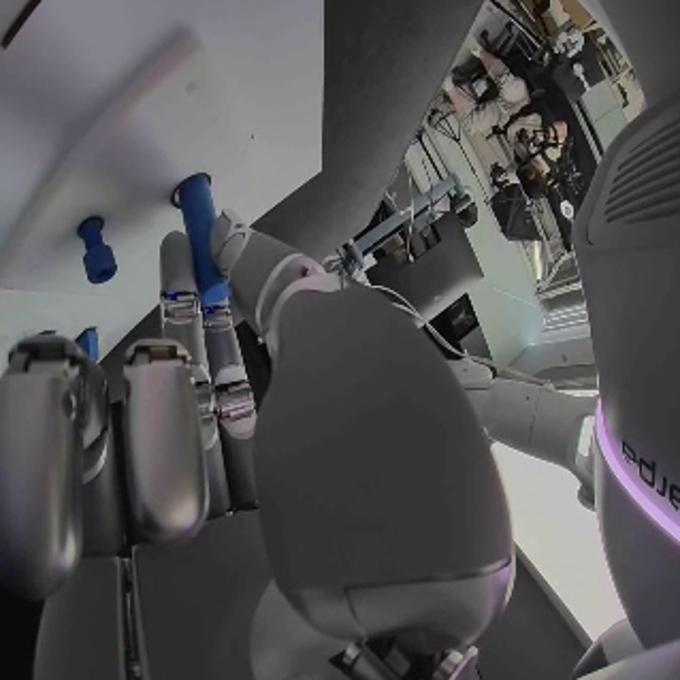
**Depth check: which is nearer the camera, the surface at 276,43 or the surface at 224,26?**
The surface at 224,26

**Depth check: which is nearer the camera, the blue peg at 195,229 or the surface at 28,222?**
The surface at 28,222

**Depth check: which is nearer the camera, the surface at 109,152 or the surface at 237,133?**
The surface at 109,152

